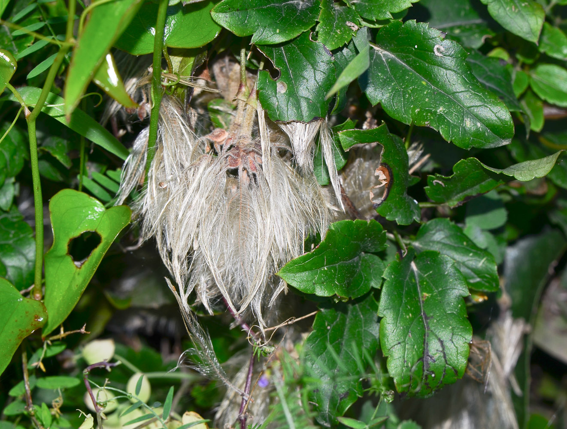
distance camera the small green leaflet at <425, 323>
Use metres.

0.178 metres

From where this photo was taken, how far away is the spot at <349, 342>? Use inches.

7.2 inches

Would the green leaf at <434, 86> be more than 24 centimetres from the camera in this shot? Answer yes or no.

No

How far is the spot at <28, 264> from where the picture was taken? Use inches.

7.7 inches

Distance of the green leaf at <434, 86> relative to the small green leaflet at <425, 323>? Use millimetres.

77 millimetres

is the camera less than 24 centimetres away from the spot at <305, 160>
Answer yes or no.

Yes

